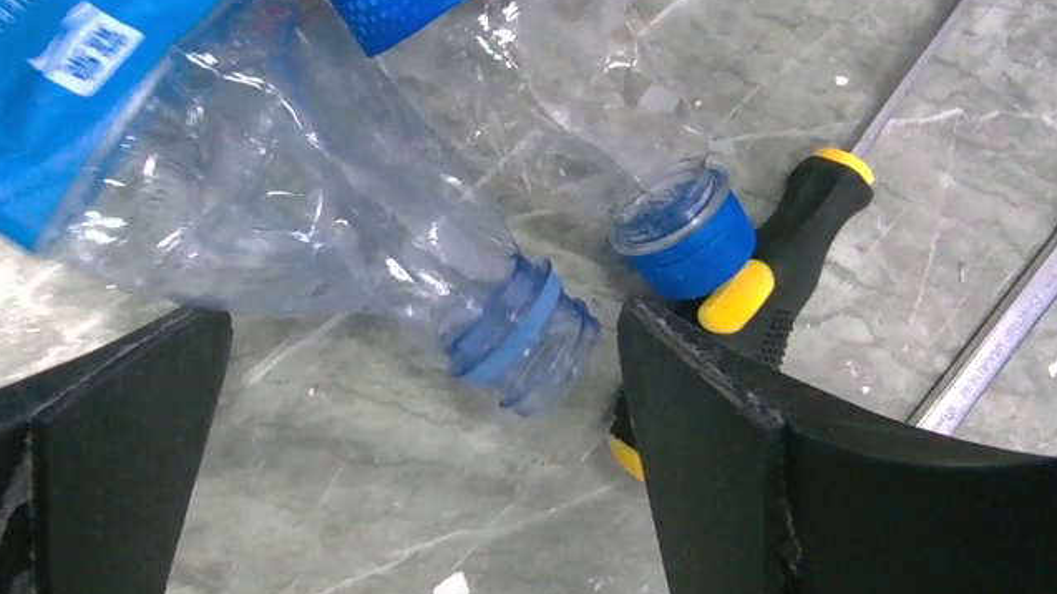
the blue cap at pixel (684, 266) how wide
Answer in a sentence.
It measures about 29 mm.
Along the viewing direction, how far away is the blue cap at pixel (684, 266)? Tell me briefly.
Looks like 174 mm.
